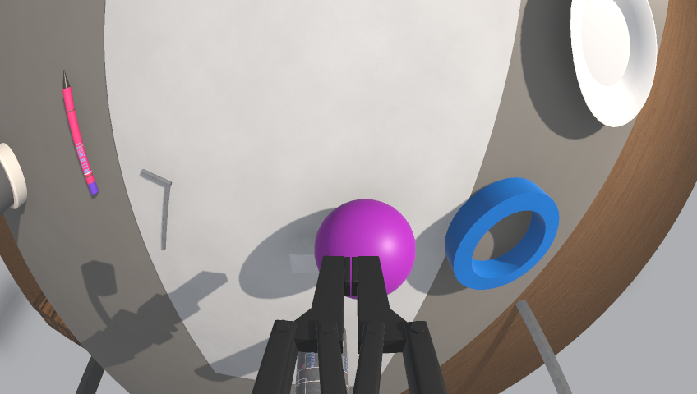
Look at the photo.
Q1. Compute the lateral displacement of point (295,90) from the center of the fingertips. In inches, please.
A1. 1.3 inches left, approximately.

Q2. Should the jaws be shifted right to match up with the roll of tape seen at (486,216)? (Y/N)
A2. Y

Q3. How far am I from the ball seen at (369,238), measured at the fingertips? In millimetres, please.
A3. Estimated at 28 millimetres.

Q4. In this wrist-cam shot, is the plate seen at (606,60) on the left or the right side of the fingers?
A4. Pretty sure it's right.

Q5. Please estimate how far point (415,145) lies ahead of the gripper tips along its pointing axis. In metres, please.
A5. 0.081 metres in the pointing direction.

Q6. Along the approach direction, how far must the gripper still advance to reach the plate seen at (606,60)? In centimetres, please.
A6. Looks like 8.7 centimetres.

